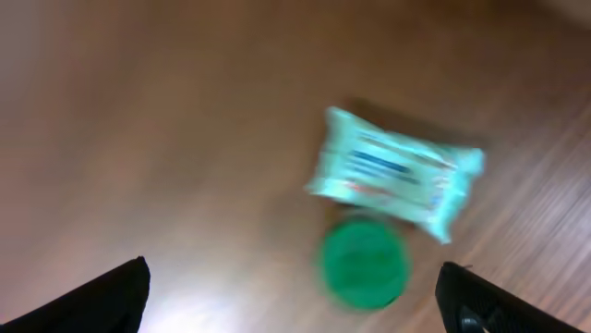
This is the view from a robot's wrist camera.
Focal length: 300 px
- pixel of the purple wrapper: not in frame
